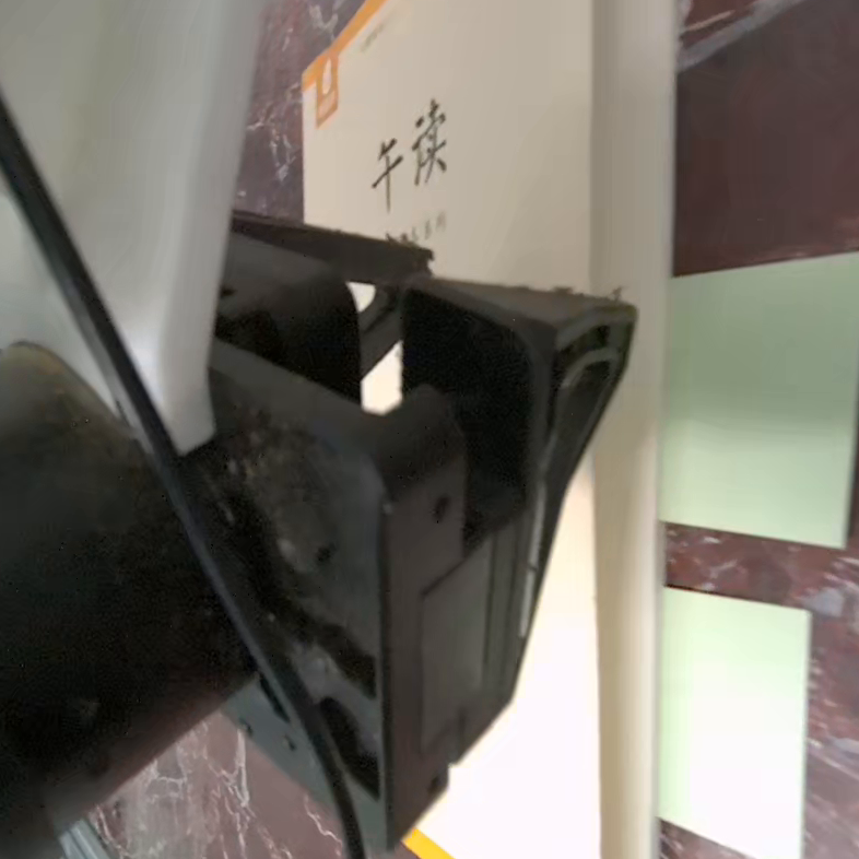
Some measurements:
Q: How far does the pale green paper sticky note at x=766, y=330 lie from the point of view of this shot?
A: The depth is 152 millimeters.
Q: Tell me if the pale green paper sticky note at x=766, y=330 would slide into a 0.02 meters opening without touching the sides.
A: no
